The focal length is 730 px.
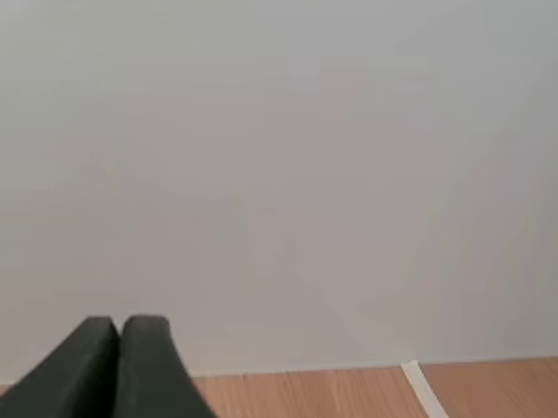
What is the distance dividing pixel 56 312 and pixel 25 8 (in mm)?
206

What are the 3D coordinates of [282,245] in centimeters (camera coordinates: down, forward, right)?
(2.4, 49.5, 0.1)

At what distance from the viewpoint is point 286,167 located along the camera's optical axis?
477 millimetres

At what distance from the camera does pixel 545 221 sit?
0.513 metres

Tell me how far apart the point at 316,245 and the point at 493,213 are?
122 mm

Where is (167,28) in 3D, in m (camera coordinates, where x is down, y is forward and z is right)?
(-0.112, 0.437, -0.070)

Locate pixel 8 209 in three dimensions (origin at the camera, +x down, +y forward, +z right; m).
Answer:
(0.001, 0.464, -0.179)

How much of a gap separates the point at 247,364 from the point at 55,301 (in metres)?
0.141

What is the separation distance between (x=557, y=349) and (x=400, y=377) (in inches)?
4.69

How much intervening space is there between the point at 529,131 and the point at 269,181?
174mm

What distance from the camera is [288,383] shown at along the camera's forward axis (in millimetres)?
509

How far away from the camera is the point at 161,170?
46.8 cm

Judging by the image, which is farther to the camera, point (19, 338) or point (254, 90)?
point (19, 338)

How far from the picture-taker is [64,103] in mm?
445

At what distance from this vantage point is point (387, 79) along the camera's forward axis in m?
0.466

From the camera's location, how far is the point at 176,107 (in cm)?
45.5

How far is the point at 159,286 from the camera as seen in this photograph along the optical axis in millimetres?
494

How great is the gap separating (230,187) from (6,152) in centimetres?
14.7

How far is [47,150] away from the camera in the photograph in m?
0.454

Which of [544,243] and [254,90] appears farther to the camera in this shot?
[544,243]
